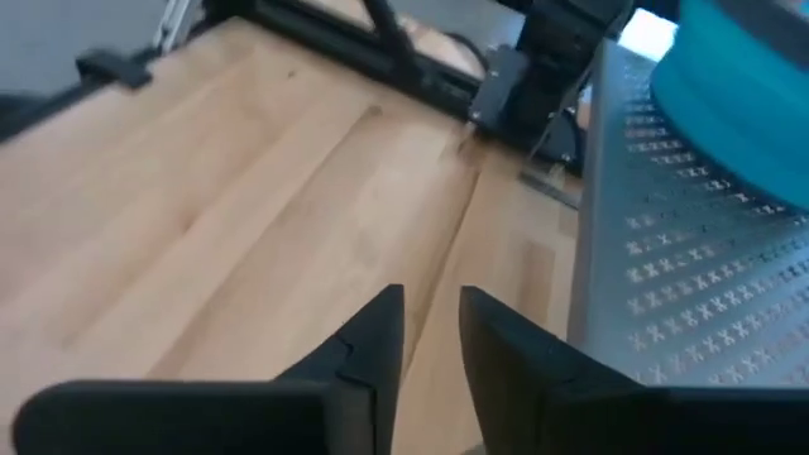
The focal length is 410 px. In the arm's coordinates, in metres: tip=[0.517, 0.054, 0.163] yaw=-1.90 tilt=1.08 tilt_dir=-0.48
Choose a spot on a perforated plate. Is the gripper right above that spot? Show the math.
Perforated plate: at (689, 316)
Where the gripper would land: (336, 446)
Offset right in the picture ≈ 0.114 m
Offset up in the picture ≈ 0.022 m
Picture right, in the arm's axes = (cos(yaw), sin(yaw)) = (cos(-1.90), sin(-1.90)) = (-0.323, -0.946)
Picture up, in the arm's axes = (-sin(yaw), cos(yaw)) = (0.946, -0.323)
Move = offset right × picture right + offset up × picture up = 0.114 × (-0.323, -0.946) + 0.022 × (0.946, -0.323) = (-0.016, -0.115) m
Target = tip + move = (0.517, 0.054) + (-0.016, -0.115) = (0.501, -0.061) m
Length of the move = √((-0.016)² + (-0.115)²) = 0.116 m
Lined up (within 0.02 m)? 0.116 ≥ 0.02, so no
